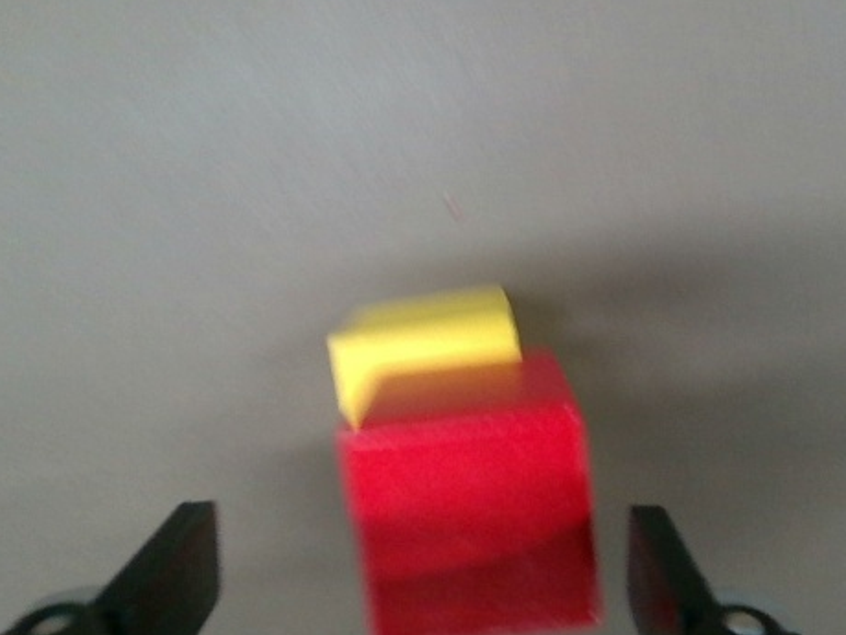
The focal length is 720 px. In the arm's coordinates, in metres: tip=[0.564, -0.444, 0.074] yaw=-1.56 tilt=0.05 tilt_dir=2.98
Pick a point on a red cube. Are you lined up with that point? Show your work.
Red cube: pixel (466, 496)
Where the gripper would land: (424, 522)
Error right in the picture ≈ 0.010 m
Error up in the picture ≈ 0.007 m
Picture right, in the arm's axes = (cos(yaw), sin(yaw)) = (cos(-1.56), sin(-1.56)) = (0.011, -1.000)
Picture up, in the arm's axes = (-sin(yaw), cos(yaw)) = (1.000, 0.011)
Move = error right × picture right + error up × picture up = 0.010 × (0.011, -1.000) + 0.007 × (1.000, 0.011) = (0.007, -0.010) m
New position = tip + move = (0.564, -0.444) + (0.007, -0.010) = (0.571, -0.454) m
Distance to move = √(0.007² + (-0.010)²) = 0.012 m
Lined up (within 0.02 m)? 0.012 < 0.02, so yes
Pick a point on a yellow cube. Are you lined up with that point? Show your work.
Yellow cube: pixel (422, 341)
Where the gripper would land: (424, 522)
Error right in the picture ≈ -0.004 m
Error up in the picture ≈ 0.029 m
Picture right, in the arm's axes = (cos(yaw), sin(yaw)) = (cos(-1.56), sin(-1.56)) = (0.011, -1.000)
Picture up, in the arm's axes = (-sin(yaw), cos(yaw)) = (1.000, 0.011)
Move = error right × picture right + error up × picture up = -0.004 × (0.011, -1.000) + 0.029 × (1.000, 0.011) = (0.029, 0.004) m
New position = tip + move = (0.564, -0.444) + (0.029, 0.004) = (0.593, -0.440) m
Distance to move = √(0.029² + 0.004²) = 0.029 m
Lined up (within 0.02 m)? 0.029 ≥ 0.02, so no
